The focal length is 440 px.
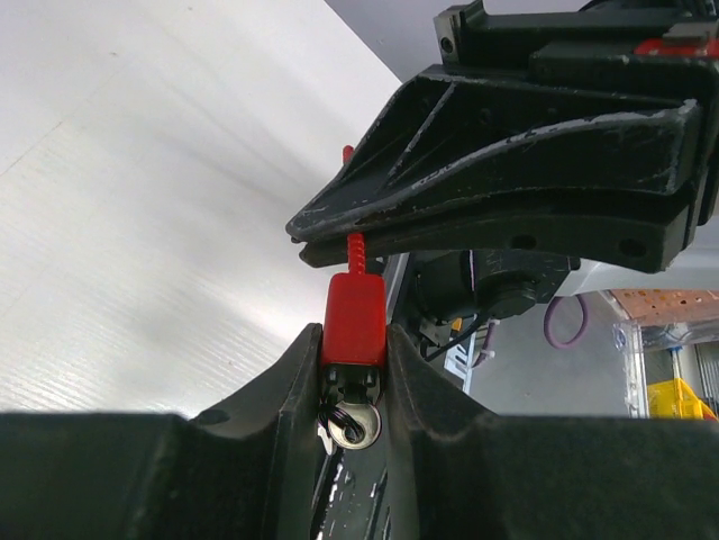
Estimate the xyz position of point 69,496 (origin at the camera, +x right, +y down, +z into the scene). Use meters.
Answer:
(-0.020, 0.015, 0.030)

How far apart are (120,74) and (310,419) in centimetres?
31.4

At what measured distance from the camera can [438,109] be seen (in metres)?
0.153

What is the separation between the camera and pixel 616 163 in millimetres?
115

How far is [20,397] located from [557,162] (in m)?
0.269

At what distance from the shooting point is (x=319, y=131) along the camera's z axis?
0.428 meters

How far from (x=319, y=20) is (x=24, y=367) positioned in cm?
43.8

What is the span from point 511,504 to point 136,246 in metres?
0.296

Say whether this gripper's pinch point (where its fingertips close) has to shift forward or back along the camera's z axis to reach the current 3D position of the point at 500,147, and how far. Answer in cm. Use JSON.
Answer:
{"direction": "back", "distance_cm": 2.4}

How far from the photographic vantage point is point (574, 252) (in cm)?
14.2

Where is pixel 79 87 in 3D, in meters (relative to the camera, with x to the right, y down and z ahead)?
(-0.190, -0.127, 0.289)

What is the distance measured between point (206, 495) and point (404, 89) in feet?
0.517

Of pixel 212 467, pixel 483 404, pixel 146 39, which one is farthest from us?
pixel 483 404

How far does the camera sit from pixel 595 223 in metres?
0.130

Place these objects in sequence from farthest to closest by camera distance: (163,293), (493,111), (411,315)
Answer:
(411,315) > (163,293) > (493,111)

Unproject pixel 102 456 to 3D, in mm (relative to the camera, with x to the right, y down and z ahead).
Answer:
(-19, 13, 32)

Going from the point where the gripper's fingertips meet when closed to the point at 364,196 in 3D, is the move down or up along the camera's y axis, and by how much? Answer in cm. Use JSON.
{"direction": "up", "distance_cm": 4.7}

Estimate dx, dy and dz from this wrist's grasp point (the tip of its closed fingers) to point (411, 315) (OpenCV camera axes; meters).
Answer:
(0.051, 0.019, 0.271)

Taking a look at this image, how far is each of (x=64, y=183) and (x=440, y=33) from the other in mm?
240

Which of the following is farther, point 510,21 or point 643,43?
point 510,21

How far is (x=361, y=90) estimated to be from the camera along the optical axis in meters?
0.491

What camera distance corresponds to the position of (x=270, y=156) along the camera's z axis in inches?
14.86

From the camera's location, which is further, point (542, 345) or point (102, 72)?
point (542, 345)

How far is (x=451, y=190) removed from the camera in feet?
0.454

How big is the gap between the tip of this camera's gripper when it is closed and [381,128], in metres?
0.078

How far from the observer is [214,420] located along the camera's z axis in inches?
2.79

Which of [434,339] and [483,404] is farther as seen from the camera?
[483,404]
